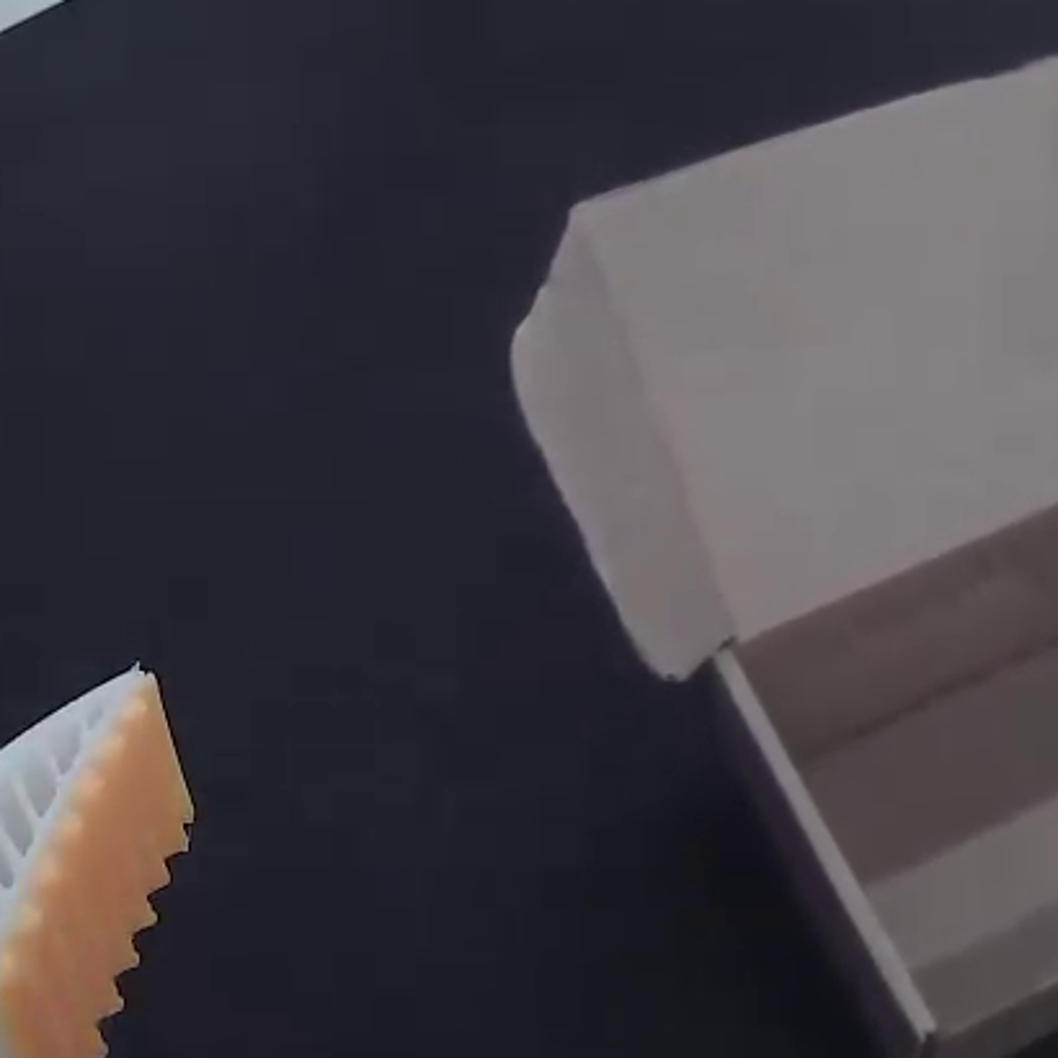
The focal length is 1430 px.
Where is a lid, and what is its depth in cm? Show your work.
Position in the image: (837, 349)
Edge pixels: (866, 111), (1047, 505)
Size in the image = sqrt((1047 - 866)^2 + (505 - 111)^2) = 434 px
Physical size: about 12.4 cm
Depth = focal length * physical size / size in the image = 1430 * 12.4 / 434 = 40.9 cm
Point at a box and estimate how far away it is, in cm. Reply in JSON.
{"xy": [878, 383], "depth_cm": 39.4}
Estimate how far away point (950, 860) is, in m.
0.43
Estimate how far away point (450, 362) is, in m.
0.57
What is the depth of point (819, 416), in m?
0.39
